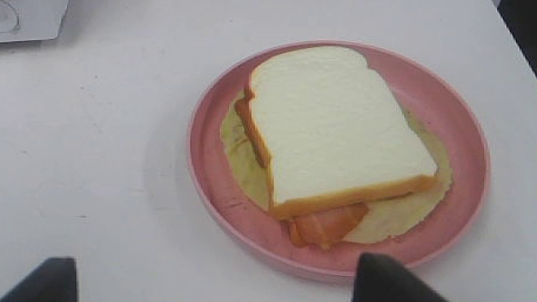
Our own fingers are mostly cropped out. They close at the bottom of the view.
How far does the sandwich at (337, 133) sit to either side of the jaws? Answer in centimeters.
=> right: 8.7 centimeters
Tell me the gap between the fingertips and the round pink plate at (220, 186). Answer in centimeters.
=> ~29.8 centimeters
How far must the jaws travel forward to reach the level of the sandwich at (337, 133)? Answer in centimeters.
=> ~26.5 centimeters
